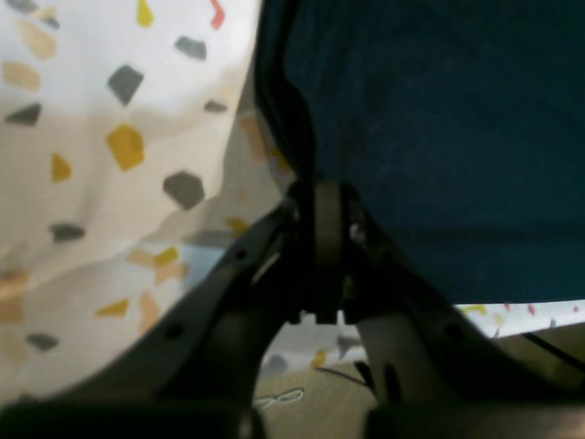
Estimate the distance from the camera to the surface at (482, 41).
Answer:
151 mm.
Estimate the distance from the camera to the surface at (80, 179).
Answer:
114 mm.
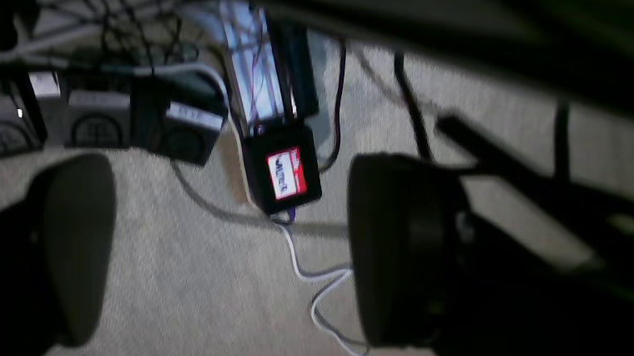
Estimate the distance from the camera to the surface at (234, 47).
Answer:
627 mm.
Estimate the distance from the camera to the surface at (132, 96).
Answer:
624 mm.
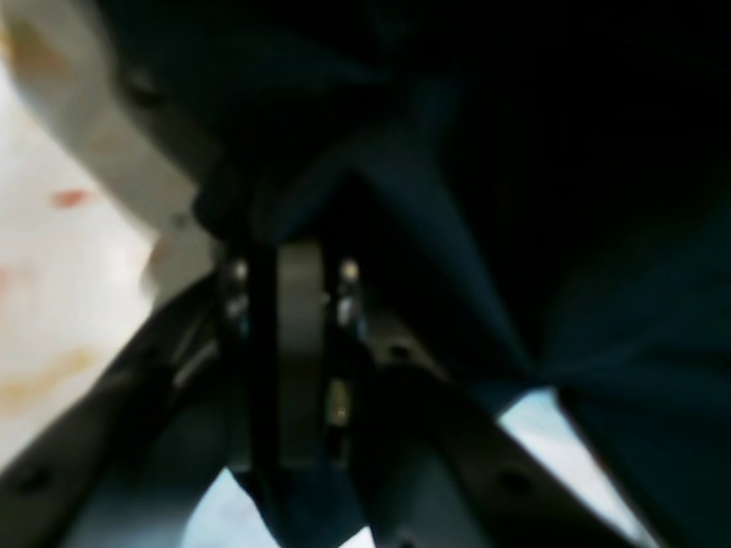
Estimate the distance from the camera to the surface at (63, 45).
Answer:
133 mm.
Estimate the distance from the camera to the surface at (14, 223).
Answer:
119 mm.
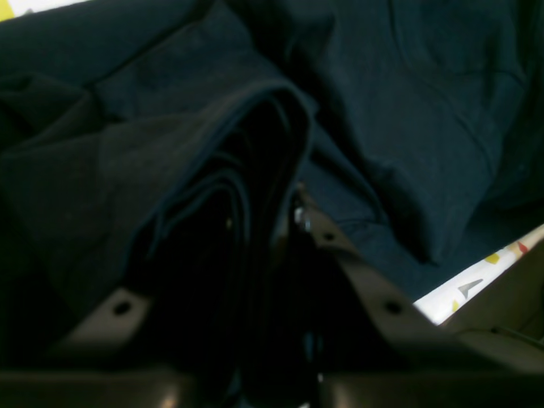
Estimate the distance from the camera to the surface at (335, 250).
Answer:
80 mm.
Estimate the distance from the camera to the surface at (73, 342).
Answer:
52 mm.
